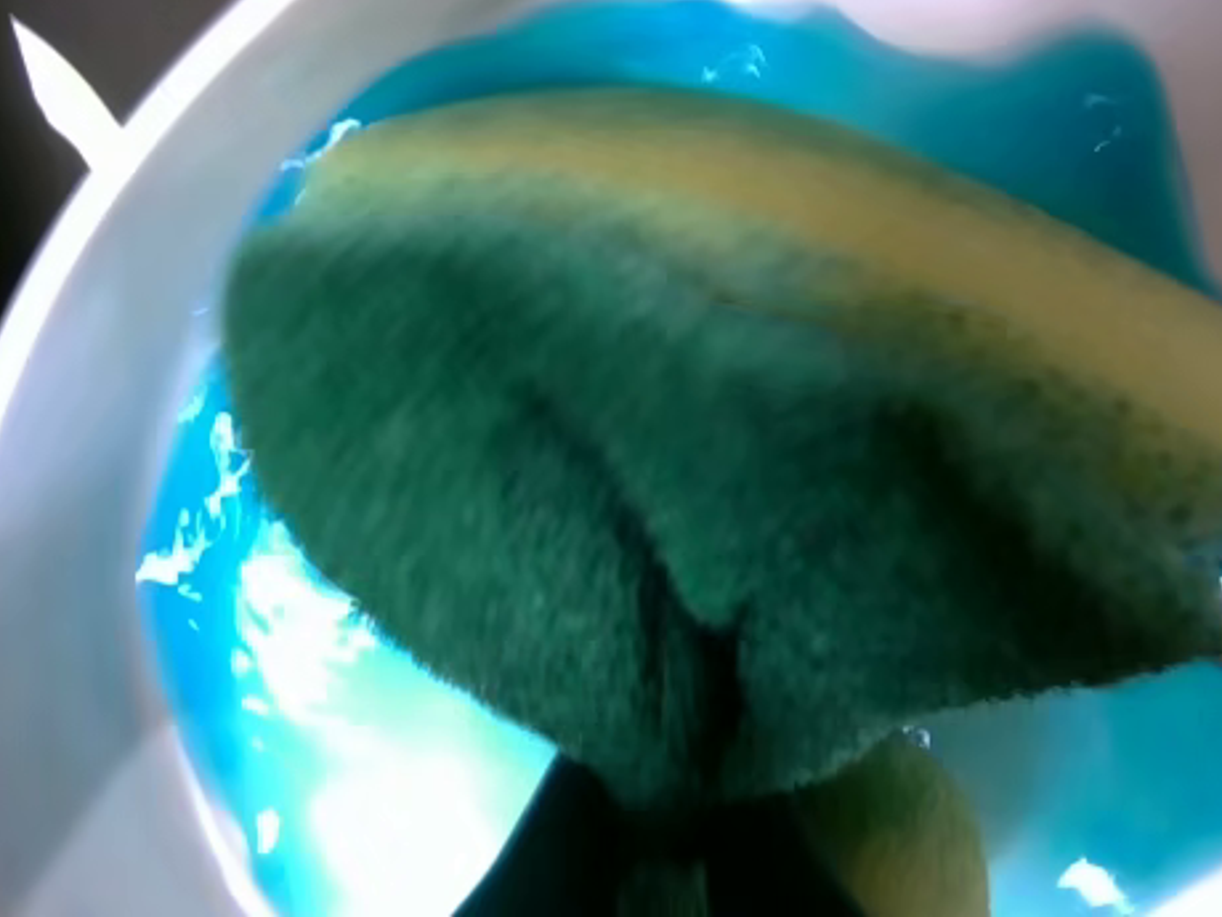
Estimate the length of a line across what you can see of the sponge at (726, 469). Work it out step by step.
Actual size ≈ 6.4 cm
Endpoints: (584, 764), (882, 146)
Size in the image = √((882 − 584)² + (764 − 146)²) = 686 px
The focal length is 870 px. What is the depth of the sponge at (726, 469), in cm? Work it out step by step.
Distance from the camera = focal length × actual size / size in the image = 870 × 6.4 / 686 = 8.1 cm
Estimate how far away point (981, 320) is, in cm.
8.1
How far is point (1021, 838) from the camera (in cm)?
10.9
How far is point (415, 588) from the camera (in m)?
0.083
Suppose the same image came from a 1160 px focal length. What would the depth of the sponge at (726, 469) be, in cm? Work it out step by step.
Distance from the camera = focal length × actual size / size in the image = 1160 × 6.4 / 686 = 10.8 cm
